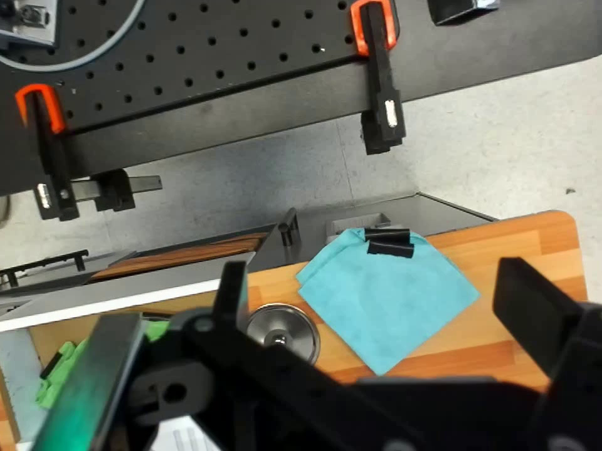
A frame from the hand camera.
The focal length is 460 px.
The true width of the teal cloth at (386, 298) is 15 cm.
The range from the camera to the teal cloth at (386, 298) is 53 cm.
